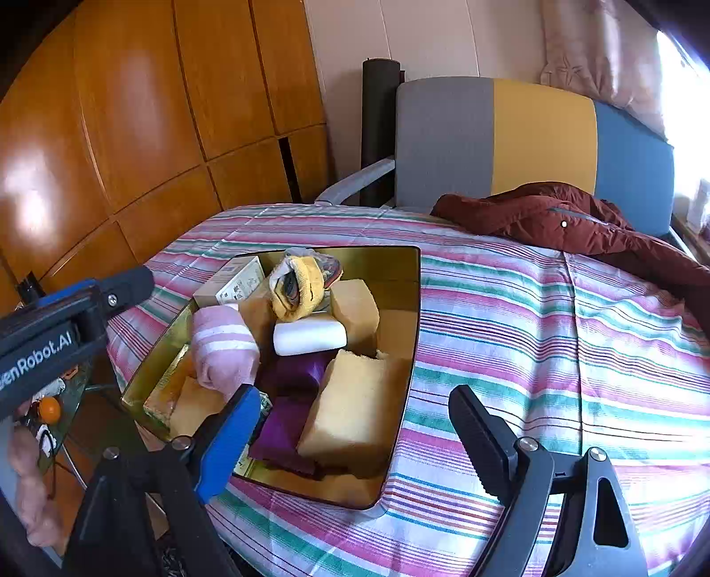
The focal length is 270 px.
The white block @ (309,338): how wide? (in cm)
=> 2.8 cm
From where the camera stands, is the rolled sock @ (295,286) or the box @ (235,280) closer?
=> The rolled sock
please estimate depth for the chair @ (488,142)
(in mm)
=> 711 mm
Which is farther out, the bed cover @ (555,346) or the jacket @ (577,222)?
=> The jacket
